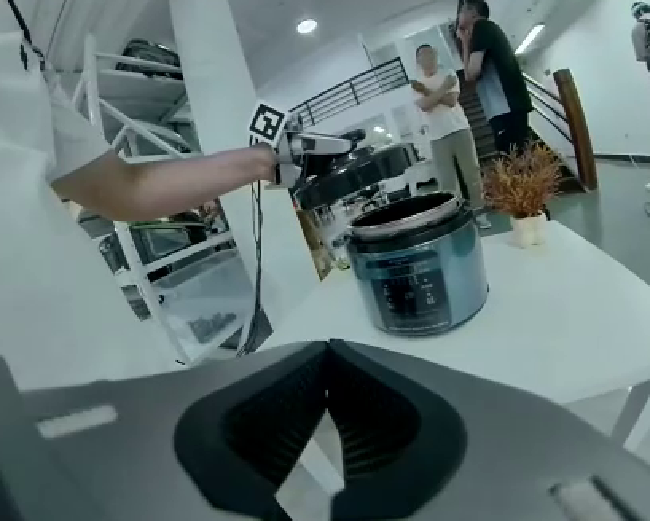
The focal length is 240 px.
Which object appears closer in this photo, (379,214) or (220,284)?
(379,214)

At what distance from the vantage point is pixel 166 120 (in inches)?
47.63

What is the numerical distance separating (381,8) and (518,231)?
22.366 feet

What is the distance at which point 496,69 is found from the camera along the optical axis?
0.96 metres

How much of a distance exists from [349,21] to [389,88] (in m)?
2.05

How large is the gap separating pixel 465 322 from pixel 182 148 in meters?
1.37

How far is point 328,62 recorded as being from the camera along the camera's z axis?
5.22 m

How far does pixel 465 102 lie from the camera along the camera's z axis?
145.50 inches

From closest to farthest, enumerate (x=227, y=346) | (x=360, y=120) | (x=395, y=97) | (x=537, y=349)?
1. (x=537, y=349)
2. (x=227, y=346)
3. (x=395, y=97)
4. (x=360, y=120)

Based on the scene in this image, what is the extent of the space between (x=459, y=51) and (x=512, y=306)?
690.8cm

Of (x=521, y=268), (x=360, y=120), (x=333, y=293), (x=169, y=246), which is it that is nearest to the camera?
(x=521, y=268)

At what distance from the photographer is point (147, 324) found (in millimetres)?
1421

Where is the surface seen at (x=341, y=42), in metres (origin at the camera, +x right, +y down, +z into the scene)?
(0.411, -5.780, 4.853)

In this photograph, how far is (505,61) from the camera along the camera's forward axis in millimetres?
897

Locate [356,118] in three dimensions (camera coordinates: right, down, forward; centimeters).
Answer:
(84.4, -386.7, 584.1)

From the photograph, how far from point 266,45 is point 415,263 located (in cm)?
714.4

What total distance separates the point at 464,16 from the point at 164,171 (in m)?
2.00

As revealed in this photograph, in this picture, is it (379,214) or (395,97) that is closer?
(379,214)

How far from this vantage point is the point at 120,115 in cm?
66.5

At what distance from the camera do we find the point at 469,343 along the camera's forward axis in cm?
35.4

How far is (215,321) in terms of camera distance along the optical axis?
3.529 feet

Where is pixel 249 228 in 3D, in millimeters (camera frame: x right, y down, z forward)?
(-336, -137, 1035)

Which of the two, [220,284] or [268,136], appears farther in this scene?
[220,284]
